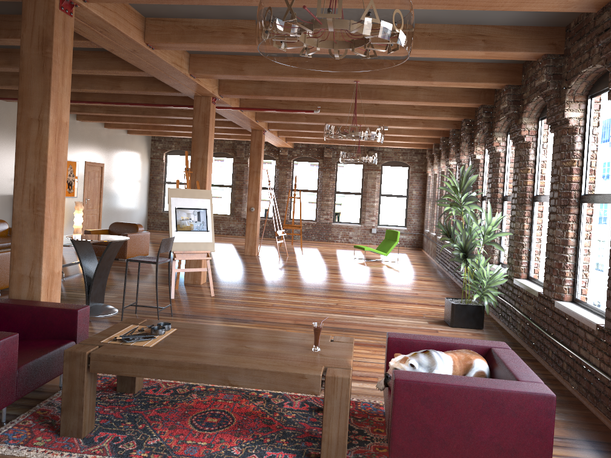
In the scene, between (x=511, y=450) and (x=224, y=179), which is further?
(x=224, y=179)

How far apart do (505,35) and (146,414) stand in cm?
472

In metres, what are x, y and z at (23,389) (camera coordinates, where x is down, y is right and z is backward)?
(1.05, -1.84, -3.56)

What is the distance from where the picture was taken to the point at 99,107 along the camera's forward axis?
11.9m

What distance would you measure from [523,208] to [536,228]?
33 cm

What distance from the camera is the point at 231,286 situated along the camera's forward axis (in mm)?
8907

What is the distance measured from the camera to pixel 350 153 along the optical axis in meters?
11.1

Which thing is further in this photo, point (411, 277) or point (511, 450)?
point (411, 277)

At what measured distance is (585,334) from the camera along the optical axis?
4.55m

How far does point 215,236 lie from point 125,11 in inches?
511

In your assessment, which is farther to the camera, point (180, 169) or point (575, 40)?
point (180, 169)

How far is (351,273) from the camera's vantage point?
36.7 ft

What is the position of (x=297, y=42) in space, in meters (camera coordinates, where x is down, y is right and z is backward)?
(-1.08, -0.05, -3.06)

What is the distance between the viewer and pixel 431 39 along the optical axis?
17.6ft

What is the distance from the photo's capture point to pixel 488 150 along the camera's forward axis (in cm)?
853

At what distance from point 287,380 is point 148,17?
4336 mm

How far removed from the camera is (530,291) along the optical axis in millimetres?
6053

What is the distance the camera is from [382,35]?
2.39 meters

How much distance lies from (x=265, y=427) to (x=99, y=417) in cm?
111

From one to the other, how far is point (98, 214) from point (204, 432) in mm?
12816

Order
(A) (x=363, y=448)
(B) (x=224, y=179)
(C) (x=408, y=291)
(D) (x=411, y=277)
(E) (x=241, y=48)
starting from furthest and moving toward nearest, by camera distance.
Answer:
(B) (x=224, y=179) → (D) (x=411, y=277) → (C) (x=408, y=291) → (E) (x=241, y=48) → (A) (x=363, y=448)

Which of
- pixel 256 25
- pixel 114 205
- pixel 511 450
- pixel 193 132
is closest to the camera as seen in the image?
pixel 256 25

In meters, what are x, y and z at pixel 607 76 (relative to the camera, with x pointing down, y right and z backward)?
(-1.35, 2.67, -4.70)
